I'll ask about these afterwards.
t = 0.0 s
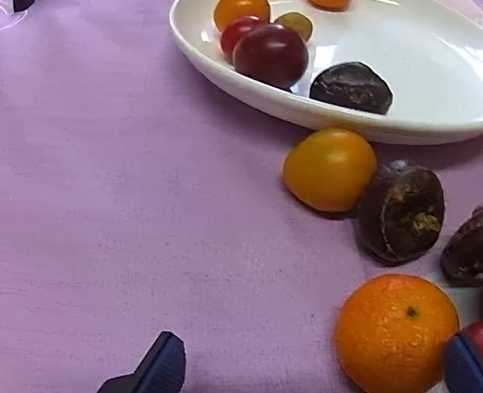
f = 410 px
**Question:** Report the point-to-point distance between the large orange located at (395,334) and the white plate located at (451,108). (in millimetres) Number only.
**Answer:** 183

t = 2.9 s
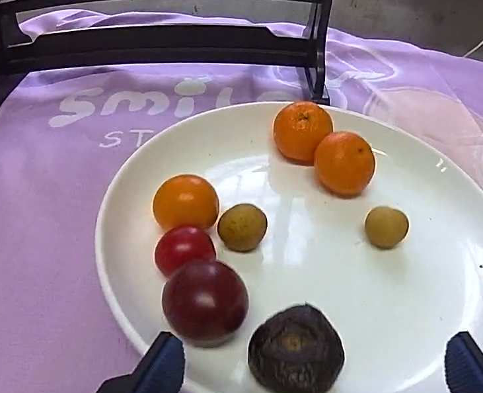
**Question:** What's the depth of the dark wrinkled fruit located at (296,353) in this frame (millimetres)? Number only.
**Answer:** 168

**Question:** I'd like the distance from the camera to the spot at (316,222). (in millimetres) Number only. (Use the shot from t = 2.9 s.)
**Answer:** 265

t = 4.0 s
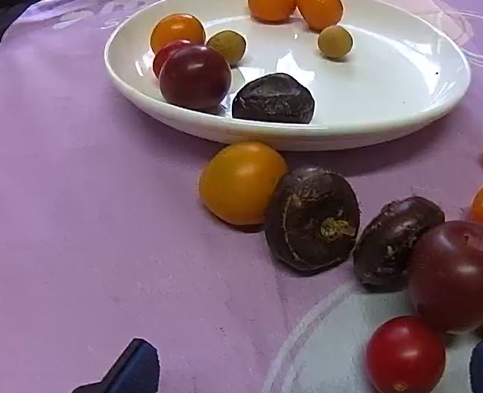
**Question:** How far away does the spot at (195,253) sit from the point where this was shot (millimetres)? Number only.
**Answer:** 178

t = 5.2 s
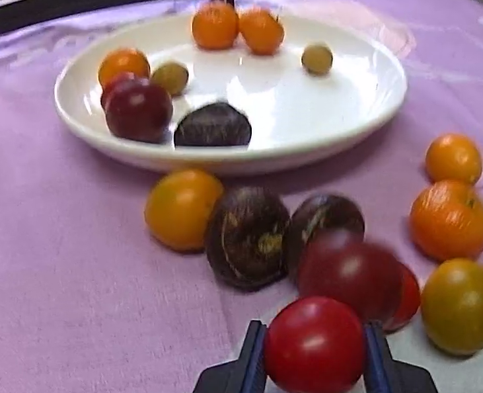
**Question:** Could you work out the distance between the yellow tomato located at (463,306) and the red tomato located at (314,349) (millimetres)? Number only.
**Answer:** 74

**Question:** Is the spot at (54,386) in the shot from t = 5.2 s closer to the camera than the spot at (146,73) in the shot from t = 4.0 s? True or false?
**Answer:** True

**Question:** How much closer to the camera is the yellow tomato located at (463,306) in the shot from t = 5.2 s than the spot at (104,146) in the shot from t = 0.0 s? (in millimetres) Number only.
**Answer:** 74

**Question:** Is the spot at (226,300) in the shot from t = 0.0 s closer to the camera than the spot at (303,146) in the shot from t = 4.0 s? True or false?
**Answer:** True

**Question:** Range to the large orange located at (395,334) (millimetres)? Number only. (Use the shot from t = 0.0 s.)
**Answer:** 113

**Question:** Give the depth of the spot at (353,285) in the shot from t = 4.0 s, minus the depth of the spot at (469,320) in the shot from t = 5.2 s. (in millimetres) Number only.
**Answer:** 33

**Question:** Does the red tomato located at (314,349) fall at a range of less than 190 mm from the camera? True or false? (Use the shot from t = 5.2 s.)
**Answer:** True

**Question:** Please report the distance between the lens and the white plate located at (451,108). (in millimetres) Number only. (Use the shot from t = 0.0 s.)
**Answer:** 236

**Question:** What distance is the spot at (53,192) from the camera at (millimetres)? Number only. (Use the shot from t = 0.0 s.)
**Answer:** 186

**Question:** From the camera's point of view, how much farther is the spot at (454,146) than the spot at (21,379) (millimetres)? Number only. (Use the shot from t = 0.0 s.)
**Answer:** 94

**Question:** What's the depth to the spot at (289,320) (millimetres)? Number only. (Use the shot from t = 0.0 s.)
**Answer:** 147

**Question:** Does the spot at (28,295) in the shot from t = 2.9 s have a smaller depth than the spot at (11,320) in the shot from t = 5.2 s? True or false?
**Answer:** False

